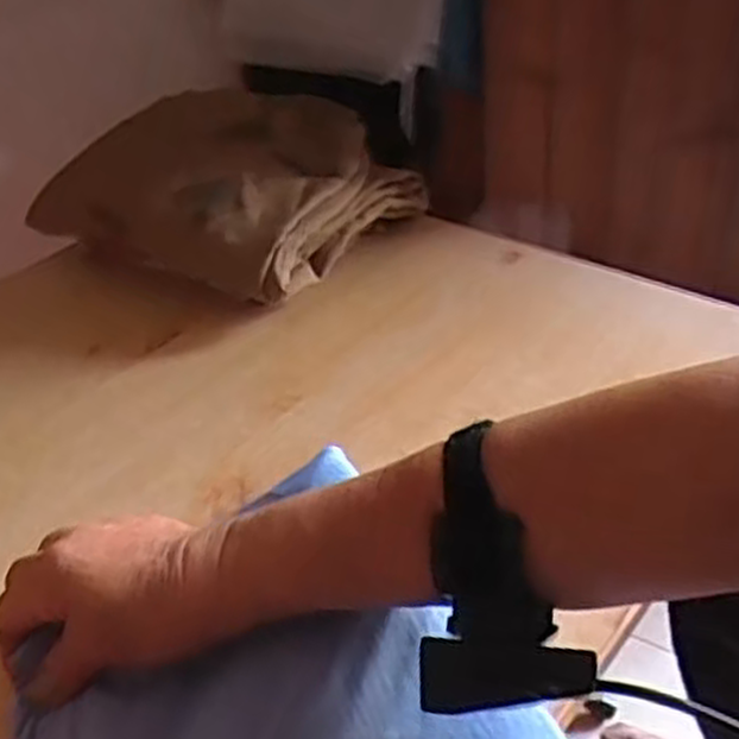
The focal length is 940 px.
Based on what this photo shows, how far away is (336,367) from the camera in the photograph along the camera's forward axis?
670mm

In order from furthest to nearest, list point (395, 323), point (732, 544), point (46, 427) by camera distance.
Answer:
point (395, 323), point (46, 427), point (732, 544)

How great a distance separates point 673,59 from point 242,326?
0.833 meters

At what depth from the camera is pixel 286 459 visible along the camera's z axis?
22.98 inches

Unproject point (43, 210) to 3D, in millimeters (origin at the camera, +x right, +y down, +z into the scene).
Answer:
(-278, -135, 795)

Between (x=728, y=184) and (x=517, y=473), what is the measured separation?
128.2 centimetres

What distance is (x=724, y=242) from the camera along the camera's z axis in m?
1.582

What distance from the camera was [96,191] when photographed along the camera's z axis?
788 millimetres

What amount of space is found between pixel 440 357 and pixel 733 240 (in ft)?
3.618

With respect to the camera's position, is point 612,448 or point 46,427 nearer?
point 612,448

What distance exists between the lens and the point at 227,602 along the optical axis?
39.3cm

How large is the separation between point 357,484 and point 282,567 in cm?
4.6

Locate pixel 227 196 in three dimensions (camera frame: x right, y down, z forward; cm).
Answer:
(-10.8, -13.2, 71.1)

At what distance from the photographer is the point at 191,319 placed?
74.6 cm

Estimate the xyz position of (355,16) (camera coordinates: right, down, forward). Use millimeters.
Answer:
(-20, -504, 1320)

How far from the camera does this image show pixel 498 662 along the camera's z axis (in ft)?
1.236

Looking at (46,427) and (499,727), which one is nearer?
(499,727)

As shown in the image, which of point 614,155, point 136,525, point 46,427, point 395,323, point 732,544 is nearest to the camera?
point 732,544

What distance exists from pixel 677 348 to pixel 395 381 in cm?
19.1

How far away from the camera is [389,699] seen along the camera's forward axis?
41.1cm

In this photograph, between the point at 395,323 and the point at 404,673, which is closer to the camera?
the point at 404,673

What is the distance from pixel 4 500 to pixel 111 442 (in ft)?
0.240

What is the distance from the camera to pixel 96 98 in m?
1.654
